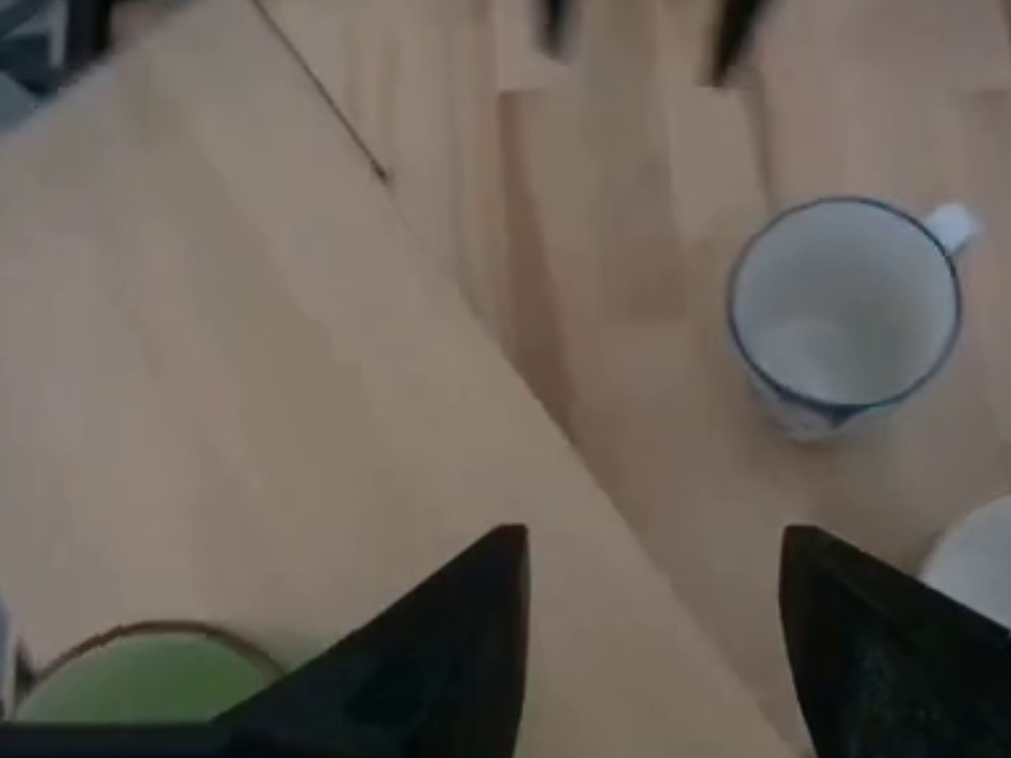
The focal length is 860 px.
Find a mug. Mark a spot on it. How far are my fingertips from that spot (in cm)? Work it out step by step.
Where the fingertips would meet: at (671, 572), depth: about 11.0 cm
Mug: at (840, 286), depth: about 32.6 cm
Forward = object depth - fingertip depth = 32.6 - 11.0 = 21.6 cm
Right of the fingertips: about 8.5 cm
Down from the fingertips: about -7.1 cm
Straight-line distance = sqrt(forward^2 + right^2 + down^2) = sqrt(21.6^2 + 8.5^2 + (-7.1)^2) = 24.3 cm
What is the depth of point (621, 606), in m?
0.260
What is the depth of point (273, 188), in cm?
31.6
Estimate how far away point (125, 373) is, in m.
0.303
